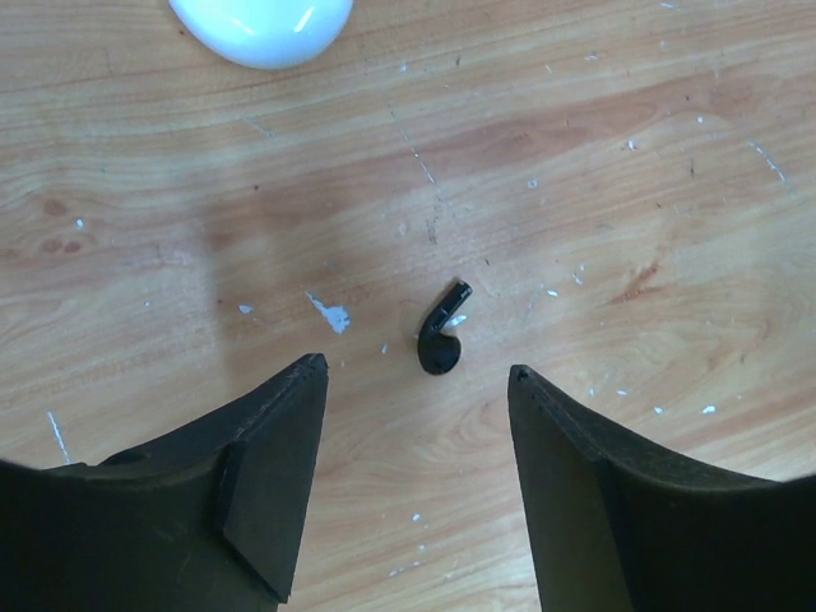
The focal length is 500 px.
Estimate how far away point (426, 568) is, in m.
0.198
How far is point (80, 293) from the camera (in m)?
0.145
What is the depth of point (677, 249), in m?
0.190
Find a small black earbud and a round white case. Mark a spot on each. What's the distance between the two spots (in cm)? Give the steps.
Small black earbud: pixel (440, 338), depth ≈ 17.3 cm
Round white case: pixel (262, 19), depth ≈ 12.3 cm
Offset across the image ≈ 9.4 cm
Depth offset = 17.3 - 12.3 = 5.0 cm
Total distance = sqrt(offset across the image^2 + depth offset^2) = sqrt(9.4^2 + 5.0^2) = 10.6 cm
